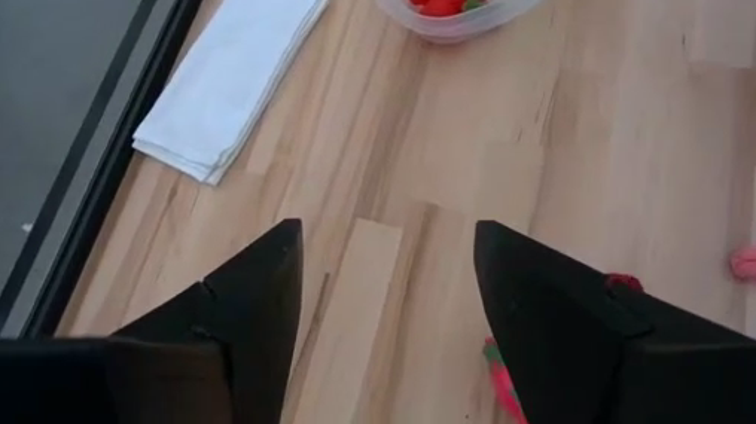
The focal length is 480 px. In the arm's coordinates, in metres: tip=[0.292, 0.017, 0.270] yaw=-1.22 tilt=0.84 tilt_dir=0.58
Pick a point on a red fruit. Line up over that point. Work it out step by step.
Red fruit: pixel (447, 6)
Where the gripper would land: (453, 351)
Gap right in the image ≈ 0.026 m
Gap up in the image ≈ 0.271 m
Image right, in the arm's axes = (cos(yaw), sin(yaw)) = (cos(-1.22), sin(-1.22)) = (0.344, -0.939)
Image up, in the arm's axes = (-sin(yaw), cos(yaw)) = (0.939, 0.344)
Move = gap right × image right + gap up × image up = 0.026 × (0.344, -0.939) + 0.271 × (0.939, 0.344) = (0.263, 0.069) m
Target = tip + move = (0.292, 0.017) + (0.263, 0.069) = (0.555, 0.086) m
Distance to move = √(0.263² + 0.069²) = 0.272 m
Lined up before moving (within 0.02 m)? 0.272 ≥ 0.02, so no
